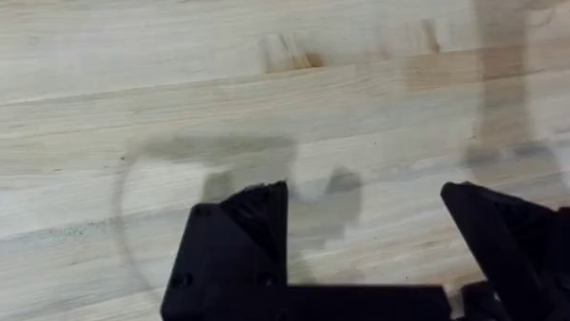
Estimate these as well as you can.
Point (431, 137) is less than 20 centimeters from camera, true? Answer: No.
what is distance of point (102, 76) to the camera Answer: 38.5 centimeters.
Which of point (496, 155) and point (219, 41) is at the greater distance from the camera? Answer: Point (496, 155).
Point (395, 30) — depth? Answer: 45.0 centimeters.
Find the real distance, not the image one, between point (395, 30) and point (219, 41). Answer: 22.7 centimeters.
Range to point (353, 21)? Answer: 44.0 centimeters.
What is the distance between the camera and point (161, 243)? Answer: 39.6 centimeters.
